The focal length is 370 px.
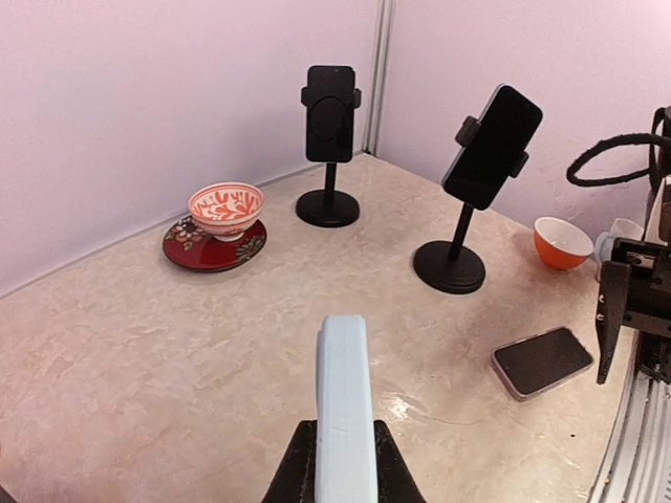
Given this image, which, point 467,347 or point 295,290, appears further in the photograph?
point 295,290

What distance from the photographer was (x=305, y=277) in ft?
1.67

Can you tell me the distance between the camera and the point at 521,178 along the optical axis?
726 mm

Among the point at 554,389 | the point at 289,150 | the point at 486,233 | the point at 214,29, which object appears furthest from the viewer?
the point at 289,150

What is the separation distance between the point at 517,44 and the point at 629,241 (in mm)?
595

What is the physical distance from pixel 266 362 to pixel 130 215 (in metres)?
0.38

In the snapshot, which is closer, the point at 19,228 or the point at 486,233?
the point at 19,228

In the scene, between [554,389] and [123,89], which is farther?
[123,89]

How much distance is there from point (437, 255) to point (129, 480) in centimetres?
49.2

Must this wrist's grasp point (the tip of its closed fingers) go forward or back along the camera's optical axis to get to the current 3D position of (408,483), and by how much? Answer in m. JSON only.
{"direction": "back", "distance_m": 0.032}

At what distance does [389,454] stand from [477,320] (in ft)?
1.41

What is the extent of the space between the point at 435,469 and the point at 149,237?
526 mm

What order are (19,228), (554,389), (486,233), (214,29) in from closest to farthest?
(554,389) → (19,228) → (214,29) → (486,233)

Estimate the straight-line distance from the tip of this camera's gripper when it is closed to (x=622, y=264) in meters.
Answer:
0.22

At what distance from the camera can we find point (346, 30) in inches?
28.33

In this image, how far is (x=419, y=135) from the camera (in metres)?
0.87

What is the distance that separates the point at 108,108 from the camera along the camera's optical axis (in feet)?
1.48

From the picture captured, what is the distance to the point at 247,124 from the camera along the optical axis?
2.176ft

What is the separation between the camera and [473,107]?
739 millimetres

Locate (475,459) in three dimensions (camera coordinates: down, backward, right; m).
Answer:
(0.201, -0.303, 0.134)

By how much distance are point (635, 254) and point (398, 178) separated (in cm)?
62.5

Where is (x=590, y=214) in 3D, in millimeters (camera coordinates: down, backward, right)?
(-78, -638, 524)

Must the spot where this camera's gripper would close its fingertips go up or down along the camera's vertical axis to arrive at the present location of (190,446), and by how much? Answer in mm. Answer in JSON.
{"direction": "down", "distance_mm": 131}

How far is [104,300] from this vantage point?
1.413 feet

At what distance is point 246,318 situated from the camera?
0.44 meters

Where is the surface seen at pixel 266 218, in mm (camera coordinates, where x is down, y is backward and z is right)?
(-57, -623, -119)

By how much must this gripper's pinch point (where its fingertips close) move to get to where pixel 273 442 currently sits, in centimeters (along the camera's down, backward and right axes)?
(12.6, -21.5, -6.0)
